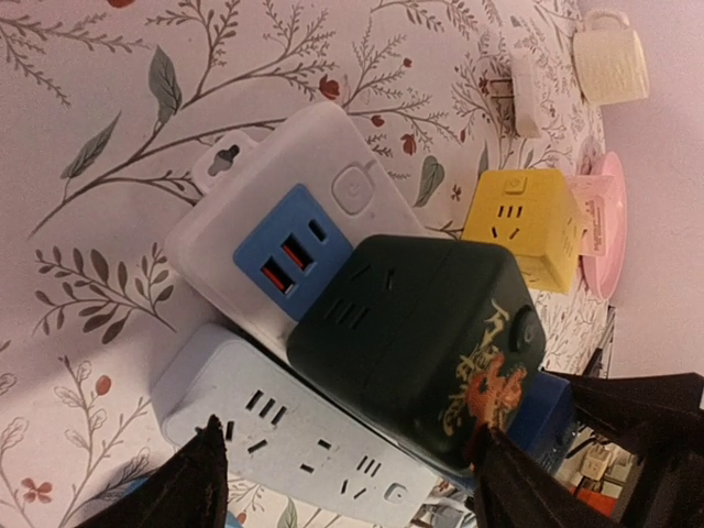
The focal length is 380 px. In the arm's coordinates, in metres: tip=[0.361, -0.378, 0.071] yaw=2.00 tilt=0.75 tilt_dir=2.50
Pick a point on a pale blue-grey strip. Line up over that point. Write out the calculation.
Pale blue-grey strip: pixel (296, 429)
Spot straight below the gripper: (279, 396)
Error right in the picture ≈ 0.007 m
Error up in the picture ≈ -0.016 m
Picture right, in the arm's axes = (cos(yaw), sin(yaw)) = (cos(2.00), sin(2.00)) = (-0.416, 0.909)
Picture up, in the arm's axes = (-sin(yaw), cos(yaw)) = (-0.909, -0.416)
Move = error right × picture right + error up × picture up = 0.007 × (-0.416, 0.909) + (-0.016) × (-0.909, -0.416) = (0.012, 0.013) m
New position = tip + move = (0.361, -0.378) + (0.012, 0.013) = (0.373, -0.365) m
Distance to move = √(0.012² + 0.013²) = 0.018 m
Lined up before moving (within 0.02 m)? 0.018 < 0.02, so yes
